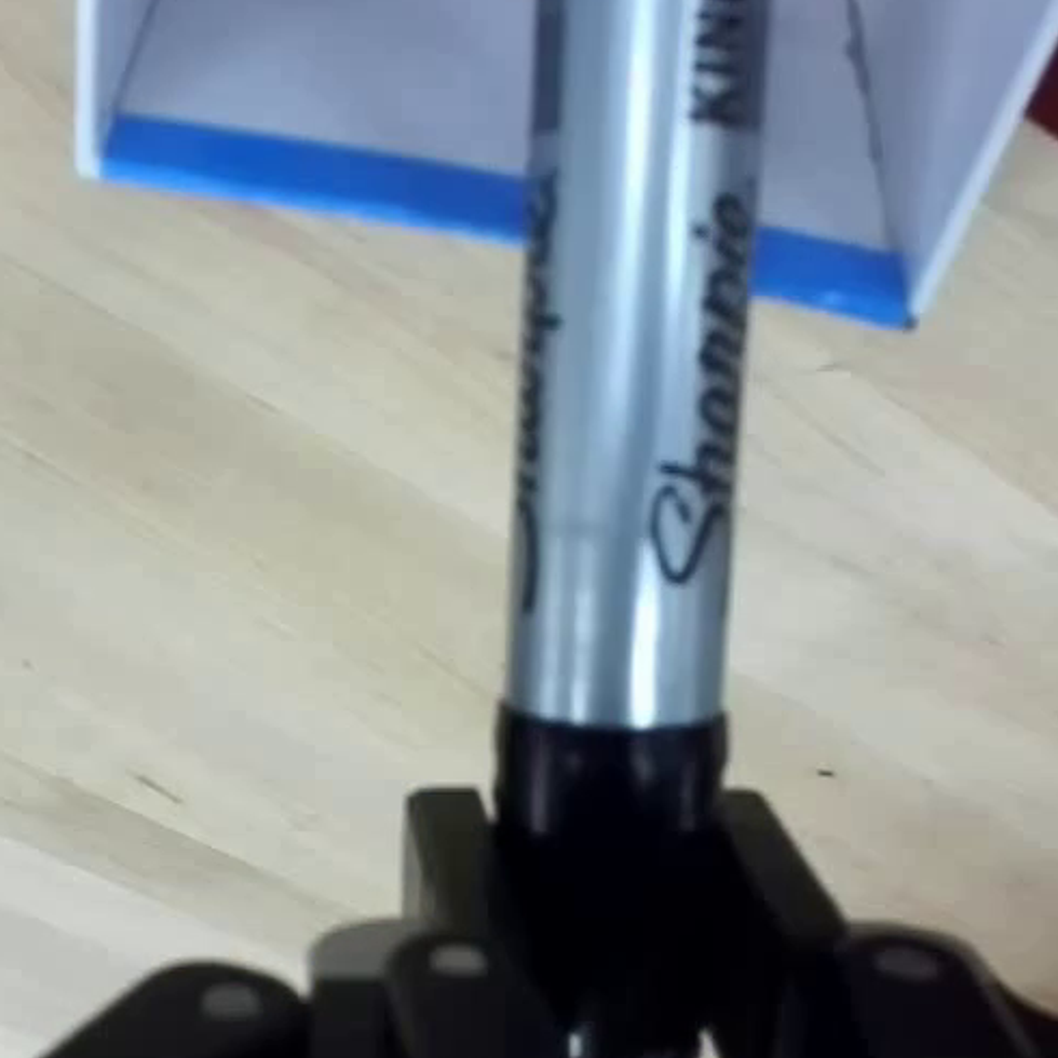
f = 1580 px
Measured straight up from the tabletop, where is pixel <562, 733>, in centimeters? 17.7cm
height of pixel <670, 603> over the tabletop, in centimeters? 16.9cm
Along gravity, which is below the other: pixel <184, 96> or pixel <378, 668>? pixel <378, 668>
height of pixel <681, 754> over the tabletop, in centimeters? 17.7cm
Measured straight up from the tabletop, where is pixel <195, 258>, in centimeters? 0.0cm
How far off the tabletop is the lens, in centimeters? 27.1cm
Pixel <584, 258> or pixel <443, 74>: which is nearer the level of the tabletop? pixel <443, 74>
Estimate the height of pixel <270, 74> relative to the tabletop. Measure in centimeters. 10.5cm
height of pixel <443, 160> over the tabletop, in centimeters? 11.1cm
